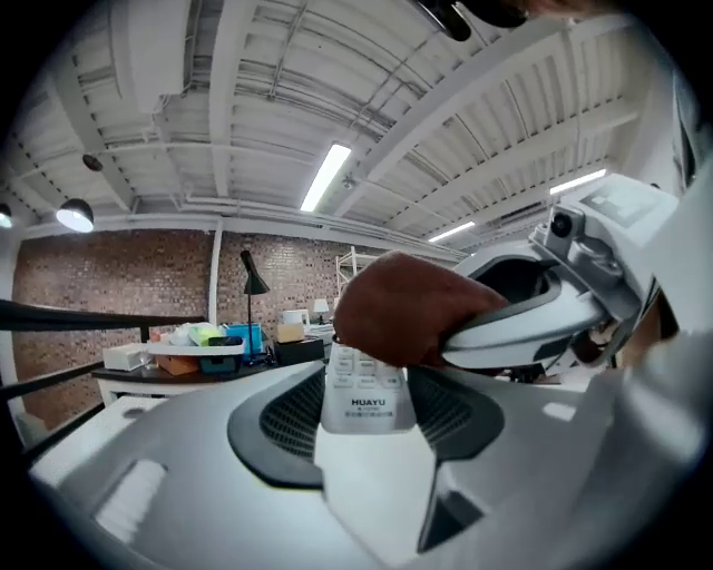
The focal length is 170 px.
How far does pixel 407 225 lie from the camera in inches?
147.76

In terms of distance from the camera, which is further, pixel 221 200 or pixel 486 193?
pixel 486 193

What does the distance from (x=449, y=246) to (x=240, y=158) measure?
18.849ft

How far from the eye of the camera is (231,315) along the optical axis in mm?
2177

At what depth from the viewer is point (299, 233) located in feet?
9.965

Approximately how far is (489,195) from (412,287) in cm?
444.1

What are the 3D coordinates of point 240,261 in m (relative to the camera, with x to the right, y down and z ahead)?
(-1.948, -0.337, 2.396)

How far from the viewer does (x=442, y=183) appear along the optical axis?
2.683m

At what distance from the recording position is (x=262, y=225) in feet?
8.795

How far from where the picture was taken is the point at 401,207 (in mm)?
3433

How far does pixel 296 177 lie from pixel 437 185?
2.468 meters

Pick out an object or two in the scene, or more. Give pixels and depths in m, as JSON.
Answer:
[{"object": "cloth", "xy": [411, 315], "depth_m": 0.094}, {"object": "remote", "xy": [367, 393], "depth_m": 0.083}]

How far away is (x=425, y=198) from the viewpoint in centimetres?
312.7

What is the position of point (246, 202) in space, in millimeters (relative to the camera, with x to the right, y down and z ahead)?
(-1700, -1202, 2118)

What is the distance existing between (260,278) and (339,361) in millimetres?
824

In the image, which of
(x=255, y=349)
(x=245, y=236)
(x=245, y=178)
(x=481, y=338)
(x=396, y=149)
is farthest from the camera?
(x=245, y=236)

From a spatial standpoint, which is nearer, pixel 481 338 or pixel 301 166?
pixel 481 338

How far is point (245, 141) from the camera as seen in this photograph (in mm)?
1467
